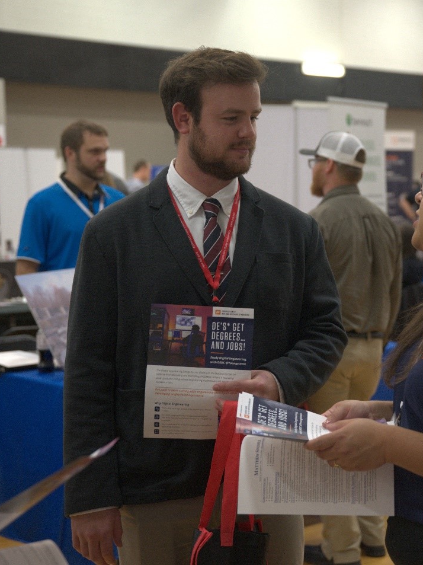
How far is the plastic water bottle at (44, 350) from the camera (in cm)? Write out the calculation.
Opposite edges: (39, 328), (42, 372)
True size: about 17.5 cm
Size in the image = sqrt((42 - 39)^2 + (372 - 328)^2) = 44 px
Focal length: about 790 px
Depth = focal length * true size / size in the image = 790 * 17.5 / 44 = 314.2 cm
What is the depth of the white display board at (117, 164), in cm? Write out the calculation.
Opposite edges: (119, 149), (121, 179)
True size: about 37.8 cm
Size in the image = sqrt((121 - 119)^2 + (179 - 149)^2) = 30 px
Depth = focal length * true size / size in the image = 790 * 37.8 / 30 = 995.4 cm
